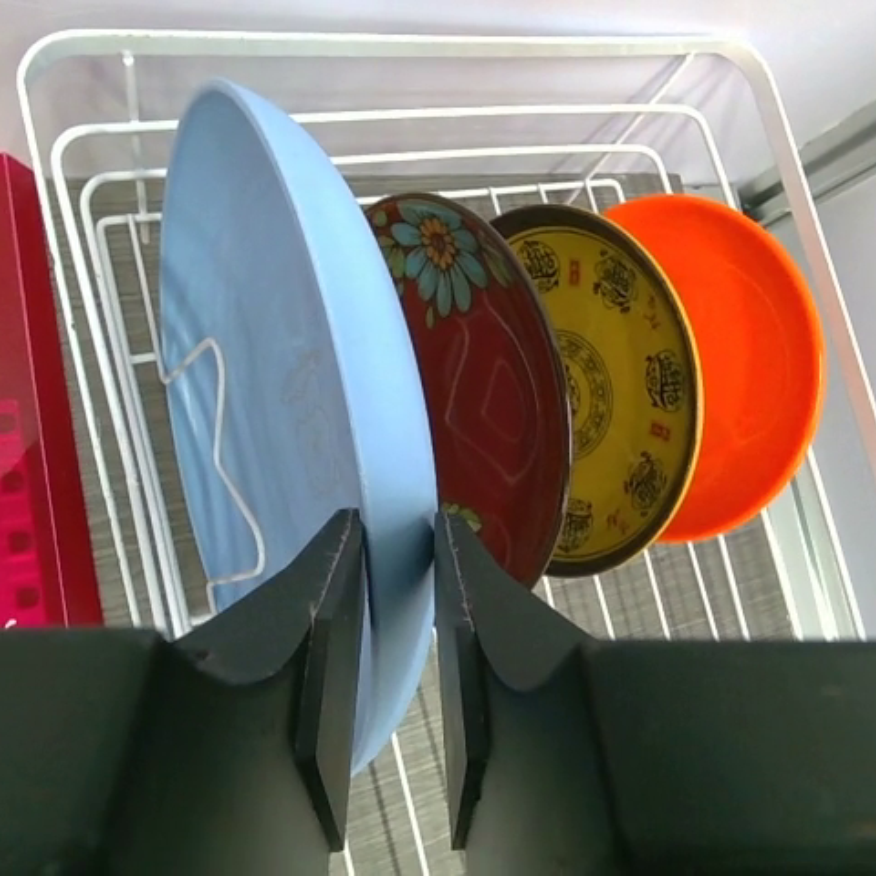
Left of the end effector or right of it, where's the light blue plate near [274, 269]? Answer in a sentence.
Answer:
Relative to my fingers, the light blue plate near [274, 269] is on my left.
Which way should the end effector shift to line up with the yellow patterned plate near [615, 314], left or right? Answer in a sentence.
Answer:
Aligning the TCP with the yellow patterned plate near [615, 314] requires a shift to the right.
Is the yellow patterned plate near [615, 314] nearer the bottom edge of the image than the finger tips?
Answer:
No.
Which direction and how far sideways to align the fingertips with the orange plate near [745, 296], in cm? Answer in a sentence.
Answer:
For the fingers to line up with the orange plate near [745, 296], the hand should shift 13.3 cm right.
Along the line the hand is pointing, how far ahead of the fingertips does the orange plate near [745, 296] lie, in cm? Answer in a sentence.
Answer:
The remaining forward travel before the fingers are even with the orange plate near [745, 296] is 13.8 cm.
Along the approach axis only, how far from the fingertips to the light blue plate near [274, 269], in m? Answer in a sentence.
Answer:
Along the tool axis, the light blue plate near [274, 269] sits beyond the tool tip by 0.090 m.
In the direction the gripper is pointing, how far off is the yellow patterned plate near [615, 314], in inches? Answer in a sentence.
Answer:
The forward offset of the yellow patterned plate near [615, 314] from the gripper's fingertips along the gripper's axis is 4.9 in.
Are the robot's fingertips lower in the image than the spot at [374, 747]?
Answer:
No.
